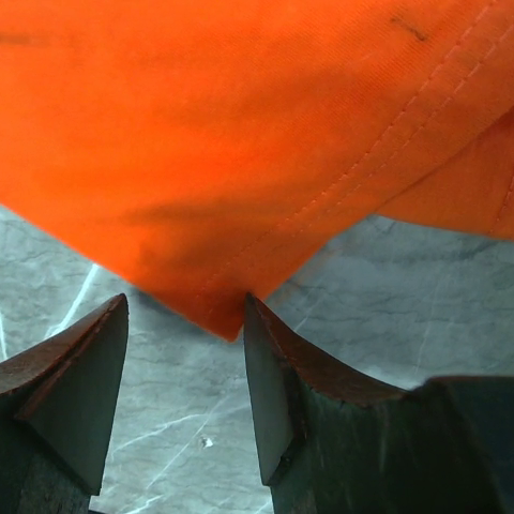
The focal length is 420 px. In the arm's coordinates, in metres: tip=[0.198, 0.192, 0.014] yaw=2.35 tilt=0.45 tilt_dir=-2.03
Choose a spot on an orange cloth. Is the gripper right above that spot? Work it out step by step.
Orange cloth: pixel (194, 141)
Going straight down, the gripper lands at: (186, 300)
Error right in the picture ~ 0.004 m
Error up in the picture ~ 0.057 m
Picture right, in the arm's axes = (cos(yaw), sin(yaw)) = (cos(2.35), sin(2.35)) = (-0.703, 0.711)
Picture up, in the arm's axes = (-sin(yaw), cos(yaw)) = (-0.711, -0.703)
Move = error right * picture right + error up * picture up = 0.004 * (-0.703, 0.711) + 0.057 * (-0.711, -0.703) = (-0.043, -0.037) m
Goal = tip + move = (0.198, 0.192) + (-0.043, -0.037) = (0.155, 0.155) m
Distance to move = sqrt((-0.043)**2 + (-0.037)**2) = 0.057 m
Lined up (within 0.02 m)? 0.057 >= 0.02, so no
